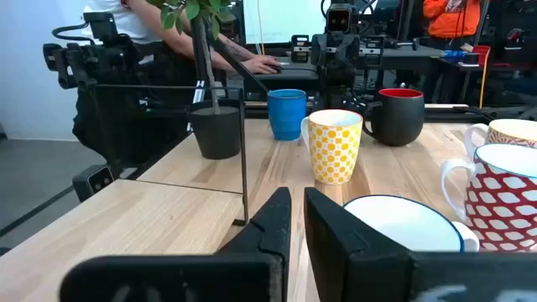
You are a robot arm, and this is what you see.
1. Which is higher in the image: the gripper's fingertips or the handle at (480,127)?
The handle at (480,127)
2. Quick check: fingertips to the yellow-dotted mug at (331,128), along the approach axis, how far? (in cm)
28.9 cm
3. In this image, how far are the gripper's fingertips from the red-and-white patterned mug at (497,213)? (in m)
0.288 m
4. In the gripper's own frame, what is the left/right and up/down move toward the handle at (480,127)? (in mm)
Right by 297 mm / down by 52 mm
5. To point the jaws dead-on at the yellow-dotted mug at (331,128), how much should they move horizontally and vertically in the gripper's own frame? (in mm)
Right by 72 mm / down by 53 mm
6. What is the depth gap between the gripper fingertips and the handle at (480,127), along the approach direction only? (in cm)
29.8 cm
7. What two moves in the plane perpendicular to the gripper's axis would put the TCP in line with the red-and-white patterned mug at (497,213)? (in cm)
Right by 22.4 cm / down by 10.5 cm
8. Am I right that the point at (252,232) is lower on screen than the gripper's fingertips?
Yes
